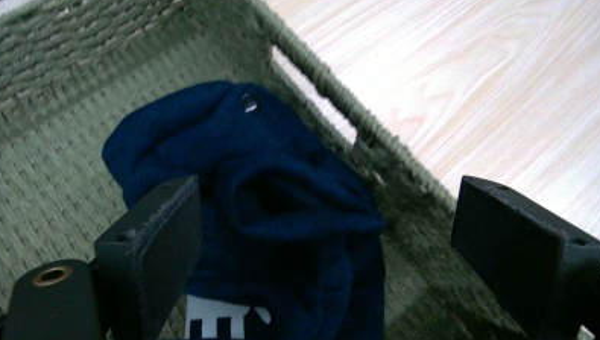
Give the depth of the basket wall at x=357, y=119 relative to the camera. 6.4 inches
How far from the camera would you say the point at x=134, y=75 is? 11.6 inches
In three-dimensional space, how far apart are the point at x=134, y=75 and the basket wall at x=357, y=119? 9.0 inches
Need depth of the point at x=477, y=67 from the camera. 12.0 inches
How far into the scene is the point at x=562, y=116, counting from the camera? 11.5 inches
